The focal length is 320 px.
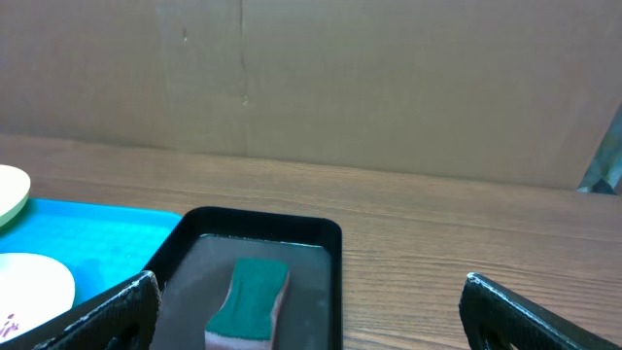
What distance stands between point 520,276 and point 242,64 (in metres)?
0.519

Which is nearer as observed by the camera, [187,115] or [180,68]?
[180,68]

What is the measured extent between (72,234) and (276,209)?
259mm

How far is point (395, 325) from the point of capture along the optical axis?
0.301 metres

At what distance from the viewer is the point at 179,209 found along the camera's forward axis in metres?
0.455

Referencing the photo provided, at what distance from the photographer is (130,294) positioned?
0.081m

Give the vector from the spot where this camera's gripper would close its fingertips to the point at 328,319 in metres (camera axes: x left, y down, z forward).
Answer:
(-0.019, 0.103, 0.203)

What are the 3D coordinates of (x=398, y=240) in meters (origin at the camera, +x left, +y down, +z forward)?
(-0.122, 0.089, 0.422)

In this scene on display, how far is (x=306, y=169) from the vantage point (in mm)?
604

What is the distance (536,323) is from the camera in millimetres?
65

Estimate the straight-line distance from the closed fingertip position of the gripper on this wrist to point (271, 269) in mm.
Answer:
230

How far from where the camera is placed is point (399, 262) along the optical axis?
0.381 m

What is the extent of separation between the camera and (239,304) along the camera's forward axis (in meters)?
0.273

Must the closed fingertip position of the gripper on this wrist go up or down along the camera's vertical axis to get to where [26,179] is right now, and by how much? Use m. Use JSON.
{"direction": "up", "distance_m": 0.027}

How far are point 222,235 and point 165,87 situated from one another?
345mm

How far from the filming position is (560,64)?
50.3 cm

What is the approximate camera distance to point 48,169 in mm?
535

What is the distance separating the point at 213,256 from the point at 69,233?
0.185 meters

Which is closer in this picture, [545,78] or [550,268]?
[550,268]

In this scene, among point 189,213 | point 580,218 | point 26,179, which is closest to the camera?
point 189,213

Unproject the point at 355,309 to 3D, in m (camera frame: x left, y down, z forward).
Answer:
(-0.047, 0.136, 0.315)

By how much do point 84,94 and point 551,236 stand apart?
85.2cm

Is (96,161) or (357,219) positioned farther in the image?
(96,161)

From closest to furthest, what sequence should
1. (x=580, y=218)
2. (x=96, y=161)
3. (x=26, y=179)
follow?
(x=26, y=179), (x=580, y=218), (x=96, y=161)

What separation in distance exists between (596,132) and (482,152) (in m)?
0.186

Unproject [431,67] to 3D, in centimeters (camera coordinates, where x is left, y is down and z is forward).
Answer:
(-20.7, -17.8, 52.5)

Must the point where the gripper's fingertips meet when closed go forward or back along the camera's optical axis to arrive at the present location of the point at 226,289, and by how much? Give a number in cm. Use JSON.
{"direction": "forward", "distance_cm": 23.0}
